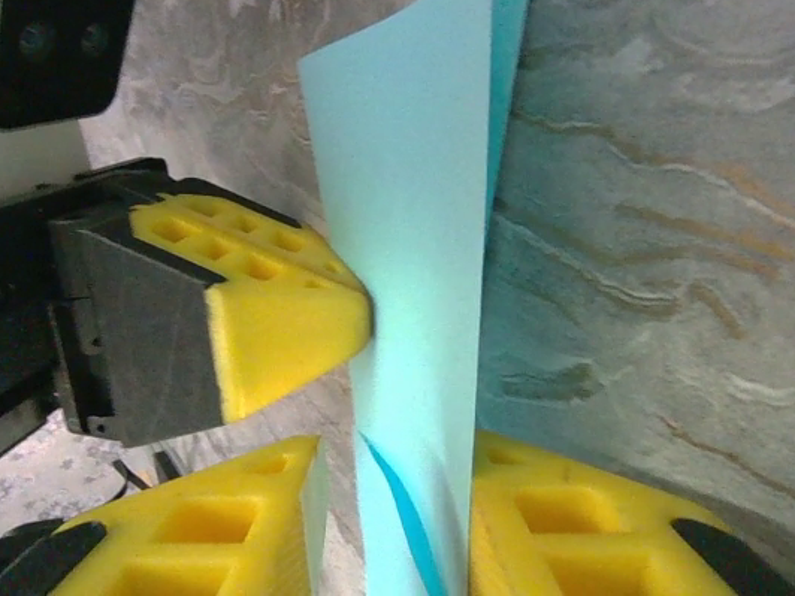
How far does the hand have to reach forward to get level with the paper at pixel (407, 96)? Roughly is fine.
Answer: 4 cm
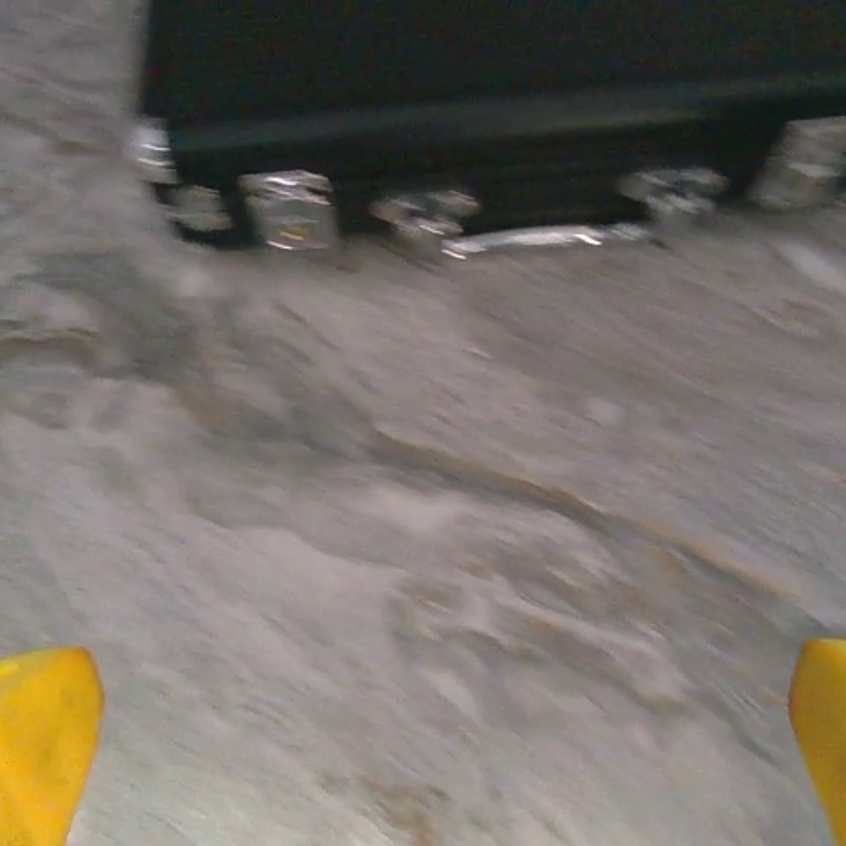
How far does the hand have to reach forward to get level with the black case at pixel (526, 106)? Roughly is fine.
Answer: 19 cm
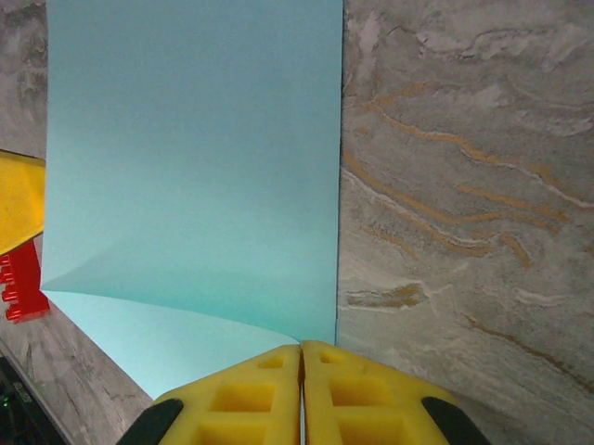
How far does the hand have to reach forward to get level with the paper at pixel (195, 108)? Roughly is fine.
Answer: 8 cm
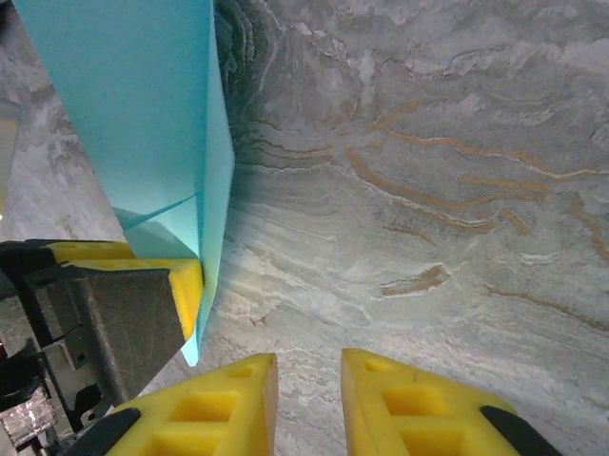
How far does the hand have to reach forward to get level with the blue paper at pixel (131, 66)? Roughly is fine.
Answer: 9 cm
